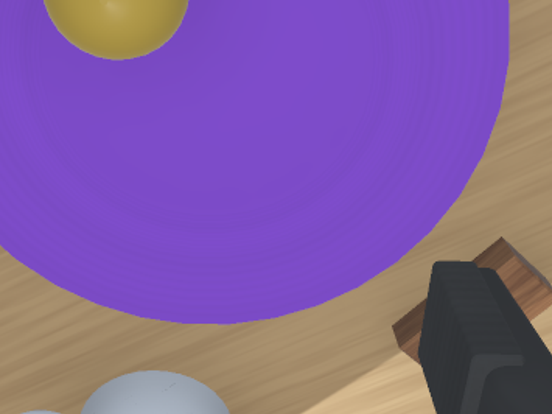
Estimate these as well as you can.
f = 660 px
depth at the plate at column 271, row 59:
23 cm
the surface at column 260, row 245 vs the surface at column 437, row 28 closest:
the surface at column 437, row 28
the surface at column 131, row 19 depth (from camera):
18 cm
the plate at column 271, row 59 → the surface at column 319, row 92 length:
2 cm
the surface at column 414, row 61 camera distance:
22 cm
